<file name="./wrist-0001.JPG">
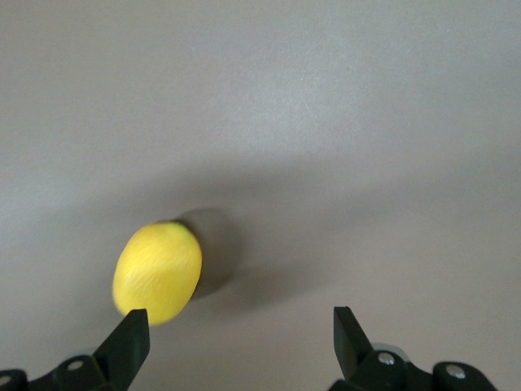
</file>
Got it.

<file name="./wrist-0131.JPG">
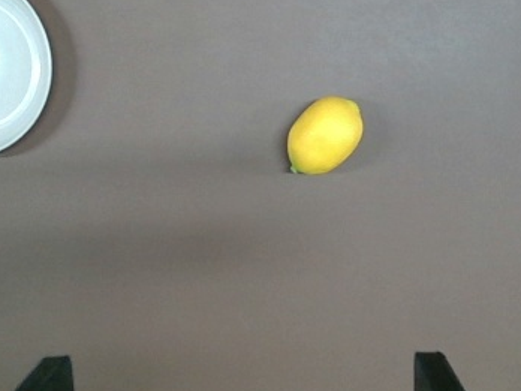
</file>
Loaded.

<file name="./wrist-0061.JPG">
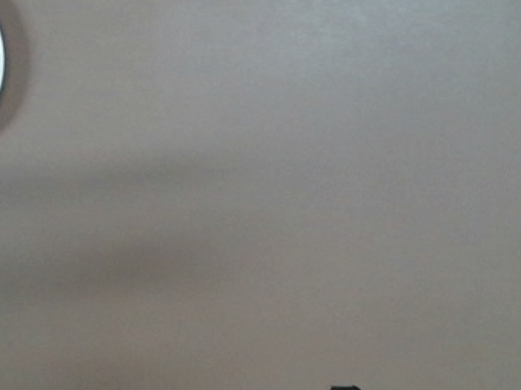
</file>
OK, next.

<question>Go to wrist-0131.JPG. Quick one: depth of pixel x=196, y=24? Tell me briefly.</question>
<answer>Roughly 598 millimeters.</answer>
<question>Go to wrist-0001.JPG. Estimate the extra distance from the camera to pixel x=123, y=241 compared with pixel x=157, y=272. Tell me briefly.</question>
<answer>53 millimeters more distance.</answer>
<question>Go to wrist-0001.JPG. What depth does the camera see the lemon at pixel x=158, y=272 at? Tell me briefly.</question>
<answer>Somewhere near 224 millimeters.</answer>
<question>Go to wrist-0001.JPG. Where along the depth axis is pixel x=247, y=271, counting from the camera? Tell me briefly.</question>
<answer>About 283 millimeters.</answer>
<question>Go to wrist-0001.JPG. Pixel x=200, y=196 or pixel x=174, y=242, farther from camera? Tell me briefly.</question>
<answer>Pixel x=200, y=196 is deeper.</answer>
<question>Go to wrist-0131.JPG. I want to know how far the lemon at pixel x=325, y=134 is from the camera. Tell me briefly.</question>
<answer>The lemon at pixel x=325, y=134 sits about 555 millimeters away.</answer>
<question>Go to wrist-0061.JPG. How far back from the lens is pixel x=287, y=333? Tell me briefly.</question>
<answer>630 millimeters or so.</answer>
